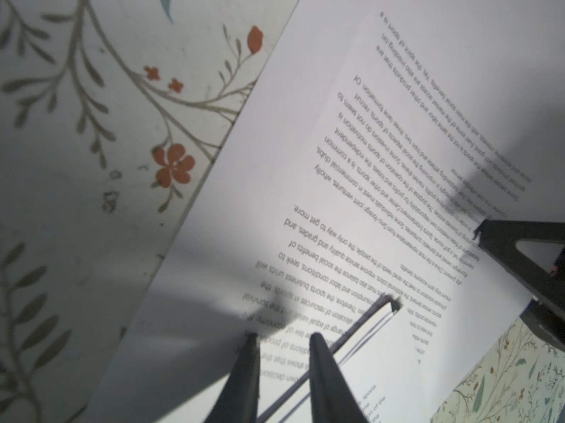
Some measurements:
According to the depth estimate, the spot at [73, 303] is 6.8 centimeters from the camera.
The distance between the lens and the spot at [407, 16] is 11.2 centimeters.
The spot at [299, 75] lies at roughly 9.4 centimeters from the camera.
